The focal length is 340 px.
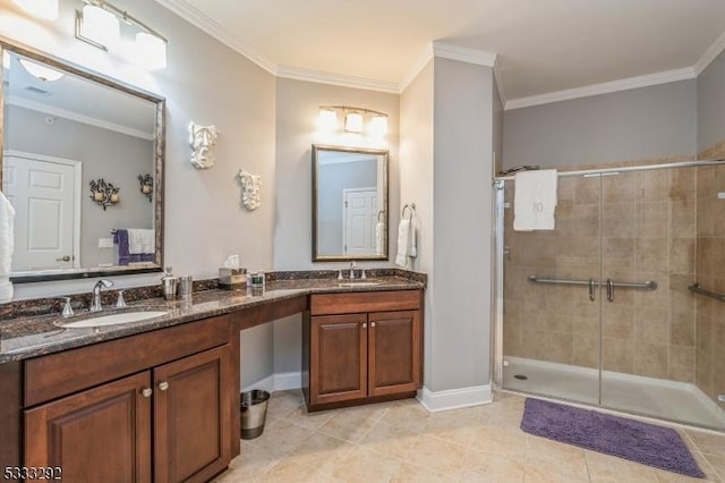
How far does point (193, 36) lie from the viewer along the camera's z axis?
2178 millimetres

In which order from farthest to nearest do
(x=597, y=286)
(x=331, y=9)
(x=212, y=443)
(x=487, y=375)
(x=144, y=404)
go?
(x=597, y=286) > (x=487, y=375) > (x=331, y=9) > (x=212, y=443) > (x=144, y=404)

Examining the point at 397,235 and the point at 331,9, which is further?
the point at 397,235

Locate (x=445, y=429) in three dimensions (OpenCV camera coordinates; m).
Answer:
(0.54, 1.22, 2.21)

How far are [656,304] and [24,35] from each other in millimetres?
4431

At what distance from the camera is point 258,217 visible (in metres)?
2.65

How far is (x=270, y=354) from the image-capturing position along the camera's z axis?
9.10 feet

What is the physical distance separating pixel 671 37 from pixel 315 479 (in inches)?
140

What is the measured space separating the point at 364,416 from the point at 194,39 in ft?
8.97

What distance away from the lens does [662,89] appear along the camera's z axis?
2879mm

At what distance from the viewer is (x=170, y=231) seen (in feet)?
6.77

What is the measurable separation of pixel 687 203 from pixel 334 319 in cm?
297

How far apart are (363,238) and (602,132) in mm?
2367

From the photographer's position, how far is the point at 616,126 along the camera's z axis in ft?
9.95

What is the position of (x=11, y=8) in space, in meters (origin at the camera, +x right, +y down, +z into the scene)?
(-1.46, -0.97, 1.42)

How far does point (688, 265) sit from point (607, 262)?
1.74ft

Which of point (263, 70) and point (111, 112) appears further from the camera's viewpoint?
point (263, 70)

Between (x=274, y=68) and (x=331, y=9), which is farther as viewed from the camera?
(x=274, y=68)

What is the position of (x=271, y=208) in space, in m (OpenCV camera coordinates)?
(-0.74, -0.27, 2.76)

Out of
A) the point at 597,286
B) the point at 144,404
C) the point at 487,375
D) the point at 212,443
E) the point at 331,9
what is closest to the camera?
the point at 144,404

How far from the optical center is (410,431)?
2.18m

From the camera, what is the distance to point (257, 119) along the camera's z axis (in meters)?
2.64

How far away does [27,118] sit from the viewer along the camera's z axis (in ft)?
4.87
